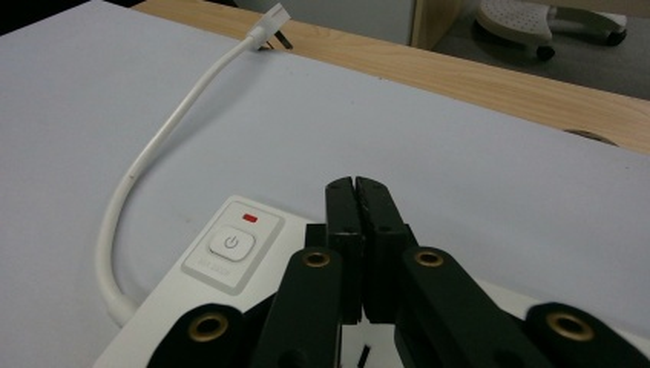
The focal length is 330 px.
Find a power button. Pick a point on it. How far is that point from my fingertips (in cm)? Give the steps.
Where the fingertips would meet: pixel (350, 203), depth ~ 11.2 cm
Power button: pixel (233, 241), depth ~ 13.7 cm
Forward = object depth - fingertip depth = 13.7 - 11.2 = 2.5 cm
Right of the fingertips ~ -4.6 cm
Down from the fingertips ~ 1.7 cm
Straight-line distance = sqrt(forward**2 + right**2 + down**2) = sqrt(2.5**2 + (-4.6)**2 + 1.7**2) = 5.5 cm
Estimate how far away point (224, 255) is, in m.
0.133
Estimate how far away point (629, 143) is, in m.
0.226
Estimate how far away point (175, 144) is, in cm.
22.2
